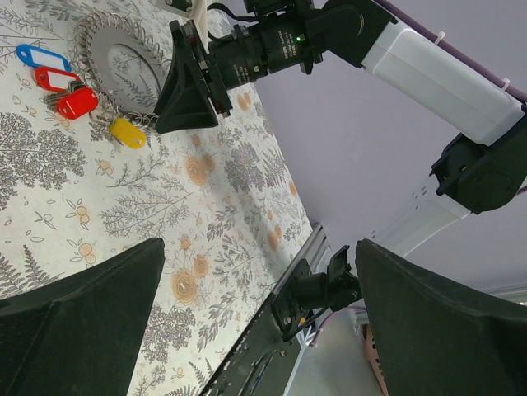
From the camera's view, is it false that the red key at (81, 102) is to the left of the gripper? no
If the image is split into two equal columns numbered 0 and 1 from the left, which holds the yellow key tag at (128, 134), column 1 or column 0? column 0
